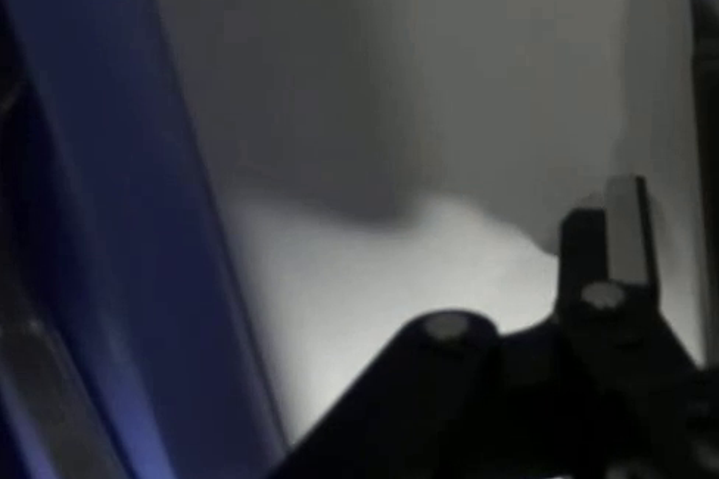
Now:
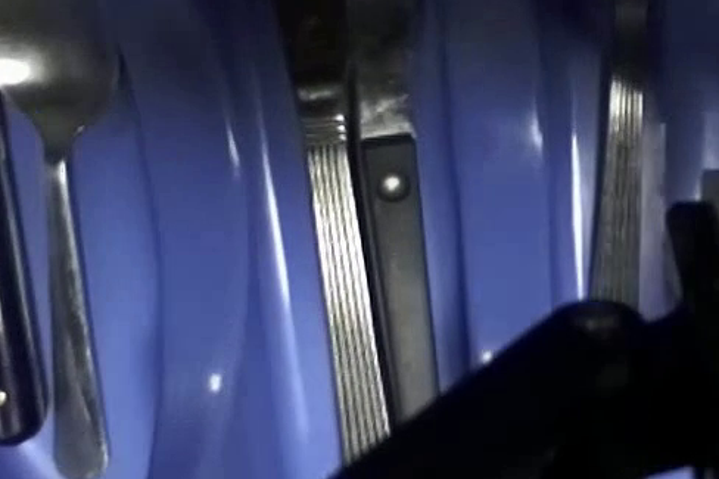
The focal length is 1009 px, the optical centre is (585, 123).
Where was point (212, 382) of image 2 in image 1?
out of view
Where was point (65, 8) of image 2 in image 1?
out of view
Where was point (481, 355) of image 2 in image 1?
out of view
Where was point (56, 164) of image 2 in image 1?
out of view
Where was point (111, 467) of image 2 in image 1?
out of view
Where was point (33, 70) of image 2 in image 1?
out of view
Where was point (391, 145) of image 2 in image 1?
out of view
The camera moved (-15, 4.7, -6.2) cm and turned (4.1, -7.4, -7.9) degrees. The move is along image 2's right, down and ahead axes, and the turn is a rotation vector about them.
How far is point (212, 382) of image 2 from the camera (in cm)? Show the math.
Match in image 1: out of view, so can't triangulate
Depth by eye ≈ 21.8 cm
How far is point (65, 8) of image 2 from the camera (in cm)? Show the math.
Match in image 1: out of view, so can't triangulate
Depth by eye ≈ 20.6 cm
